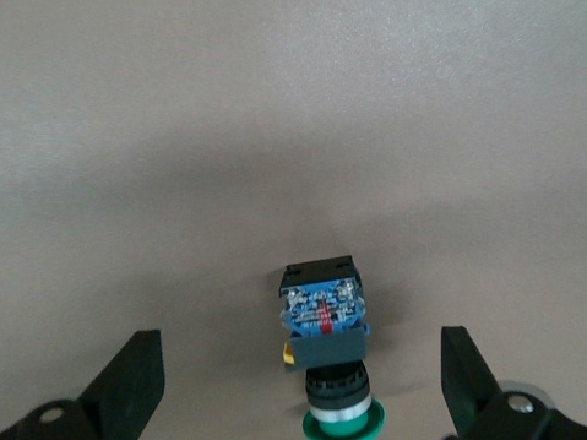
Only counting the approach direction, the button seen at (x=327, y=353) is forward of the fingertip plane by 33 mm.
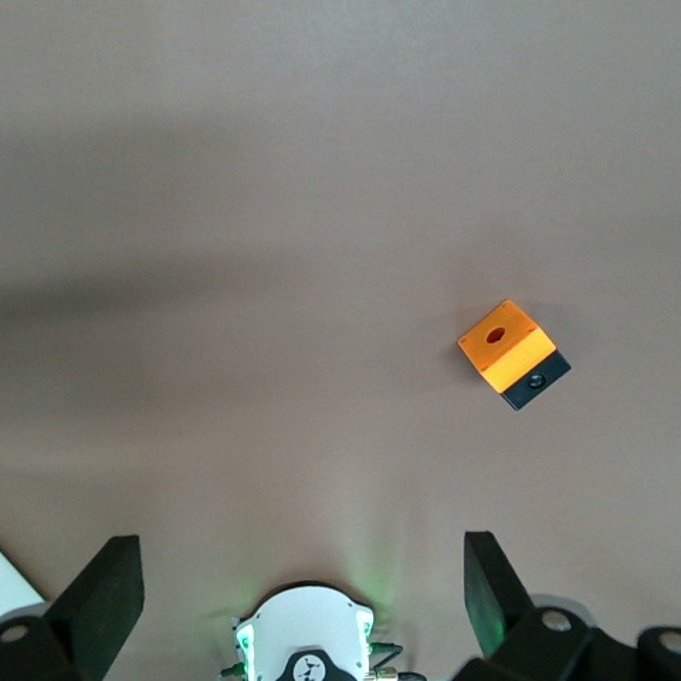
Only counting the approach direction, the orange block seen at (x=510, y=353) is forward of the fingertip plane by 366 mm.
